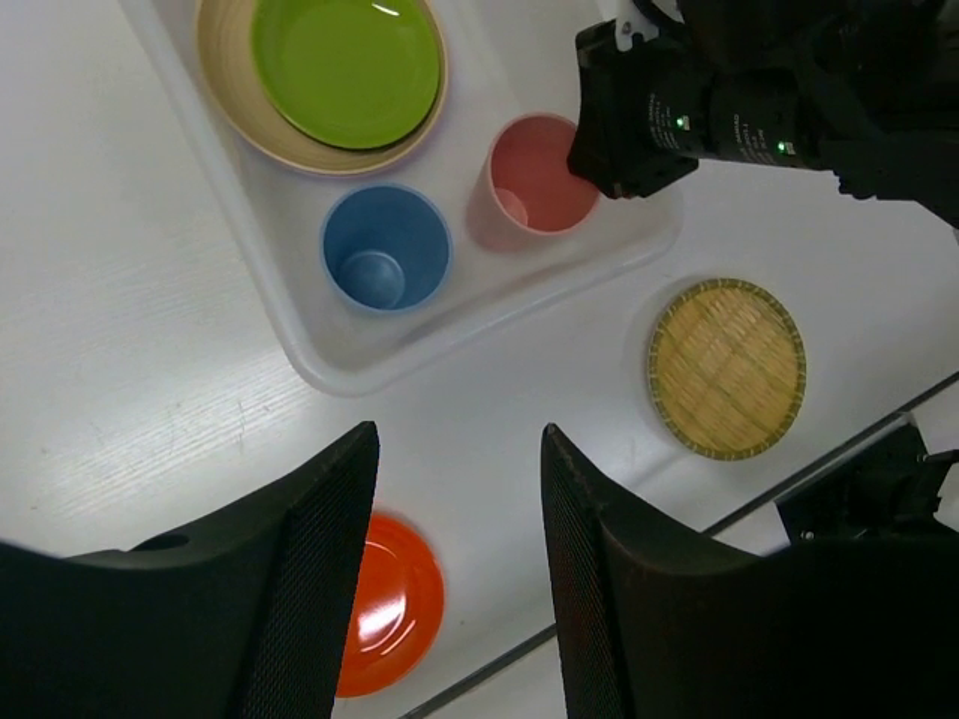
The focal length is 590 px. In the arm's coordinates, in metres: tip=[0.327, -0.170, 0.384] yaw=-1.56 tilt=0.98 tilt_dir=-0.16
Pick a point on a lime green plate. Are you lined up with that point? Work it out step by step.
Lime green plate: pixel (348, 68)
Where the gripper would land if lowered straight down: (367, 415)
Offset right in the picture ≈ -0.027 m
Offset up in the picture ≈ 0.285 m
Picture right, in the arm's axes = (cos(yaw), sin(yaw)) = (cos(-1.56), sin(-1.56)) = (0.011, -1.000)
Picture up, in the arm's axes = (-sin(yaw), cos(yaw)) = (1.000, 0.011)
Move = offset right × picture right + offset up × picture up = -0.027 × (0.011, -1.000) + 0.285 × (1.000, 0.011) = (0.285, 0.030) m
Target = tip + move = (0.327, -0.170) + (0.285, 0.030) = (0.612, -0.140) m
Distance to move = √(0.285² + 0.030²) = 0.287 m
Lined up (within 0.02 m)? 0.287 ≥ 0.02, so no
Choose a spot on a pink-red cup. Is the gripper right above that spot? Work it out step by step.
Pink-red cup: pixel (528, 201)
Where the gripper would land if lowered straight down: (367, 415)
Offset right in the picture ≈ 0.113 m
Offset up in the picture ≈ 0.168 m
Picture right, in the arm's axes = (cos(yaw), sin(yaw)) = (cos(-1.56), sin(-1.56)) = (0.011, -1.000)
Picture up, in the arm's axes = (-sin(yaw), cos(yaw)) = (1.000, 0.011)
Move = offset right × picture right + offset up × picture up = 0.113 × (0.011, -1.000) + 0.168 × (1.000, 0.011) = (0.169, -0.111) m
Target = tip + move = (0.327, -0.170) + (0.169, -0.111) = (0.496, -0.281) m
Distance to move = √(0.169² + (-0.111)²) = 0.202 m
Lined up (within 0.02 m)? 0.202 ≥ 0.02, so no
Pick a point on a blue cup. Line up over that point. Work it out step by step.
Blue cup: pixel (384, 238)
Where the gripper would land if lowered straight down: (367, 415)
Offset right in the picture ≈ 0.007 m
Offset up in the picture ≈ 0.145 m
Picture right, in the arm's axes = (cos(yaw), sin(yaw)) = (cos(-1.56), sin(-1.56)) = (0.011, -1.000)
Picture up, in the arm's axes = (-sin(yaw), cos(yaw)) = (1.000, 0.011)
Move = offset right × picture right + offset up × picture up = 0.007 × (0.011, -1.000) + 0.145 × (1.000, 0.011) = (0.145, -0.005) m
Target = tip + move = (0.327, -0.170) + (0.145, -0.005) = (0.472, -0.175) m
Distance to move = √(0.145² + (-0.005)²) = 0.145 m
Lined up before moving (within 0.02 m)? 0.145 ≥ 0.02, so no
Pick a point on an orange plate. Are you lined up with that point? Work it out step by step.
Orange plate: pixel (397, 605)
Where the gripper would land if lowered straight down: (367, 415)
Offset right in the picture ≈ 0.028 m
Offset up in the picture ≈ -0.162 m
Picture right, in the arm's axes = (cos(yaw), sin(yaw)) = (cos(-1.56), sin(-1.56)) = (0.011, -1.000)
Picture up, in the arm's axes = (-sin(yaw), cos(yaw)) = (1.000, 0.011)
Move = offset right × picture right + offset up × picture up = 0.028 × (0.011, -1.000) + (-0.162) × (1.000, 0.011) = (-0.162, -0.030) m
Target = tip + move = (0.327, -0.170) + (-0.162, -0.030) = (0.165, -0.200) m
Distance to move = √((-0.162)² + (-0.030)²) = 0.165 m
Lined up (within 0.02 m)? 0.165 ≥ 0.02, so no
